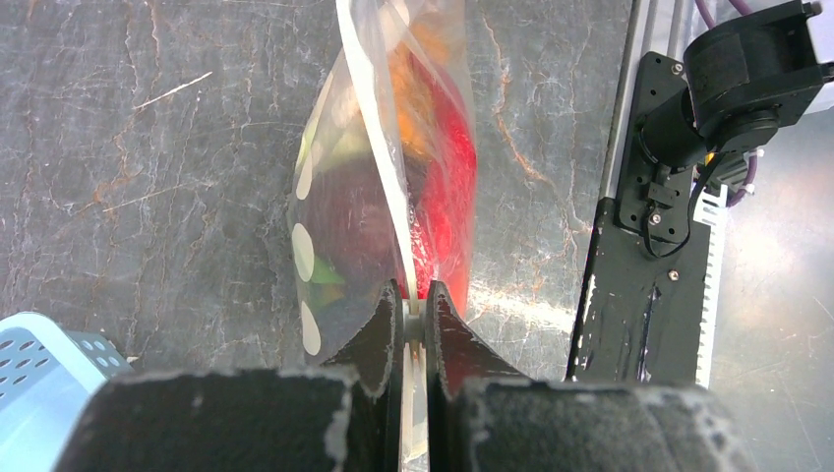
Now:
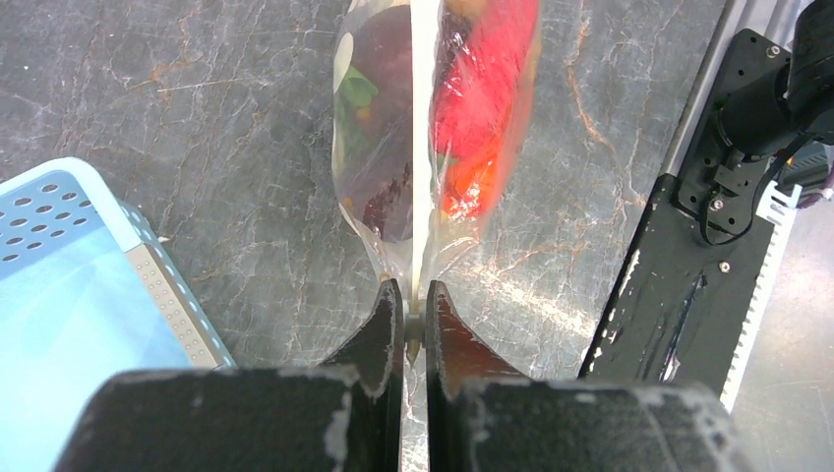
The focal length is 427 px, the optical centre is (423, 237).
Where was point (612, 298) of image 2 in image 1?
[577, 326]
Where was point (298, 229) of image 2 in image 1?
[266, 321]
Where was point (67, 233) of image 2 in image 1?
[29, 376]
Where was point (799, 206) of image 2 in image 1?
[728, 205]
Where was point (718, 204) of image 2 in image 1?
[656, 218]
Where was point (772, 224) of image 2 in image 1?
[708, 226]
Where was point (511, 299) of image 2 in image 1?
hidden
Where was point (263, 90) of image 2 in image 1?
[209, 191]
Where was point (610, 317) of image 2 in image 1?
[579, 344]
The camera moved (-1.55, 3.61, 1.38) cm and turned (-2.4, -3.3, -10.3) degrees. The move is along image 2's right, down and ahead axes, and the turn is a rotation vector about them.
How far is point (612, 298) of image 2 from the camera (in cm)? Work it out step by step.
In image 1: (577, 326)
Lens distortion: small
Corrected for the turn = (577, 326) rotated by (2.4, 3.3, 10.3) degrees = (586, 338)
Shift in y = 338 − 298 = 40 px
Pixels from centre = 338 − 237 = 101 px
Depth = (focal length × move down − pixels from centre × move ahead) ÷ shift = (427 × 3.61 − 101 × 1.38) ÷ 40 = (1541.47 − 139.38) ÷ 40 = 1402.09 ÷ 40 = 35.1 cm
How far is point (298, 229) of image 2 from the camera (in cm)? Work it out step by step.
In image 1: (266, 321)
Lens distortion: small
Corrected for the turn = (266, 321) rotated by (2.4, 3.3, 10.3) degrees = (284, 275)
Shift in y = 275 − 229 = 46 px
Pixels from centre = 275 − 237 = 38 px
Depth = (focal length × move down − pixels from centre × move ahead) ÷ shift = (427 × 3.61 − 38 × 1.38) ÷ 46 = (1541.47 − 52.44) ÷ 46 = 1489.03 ÷ 46 = 32.4 cm
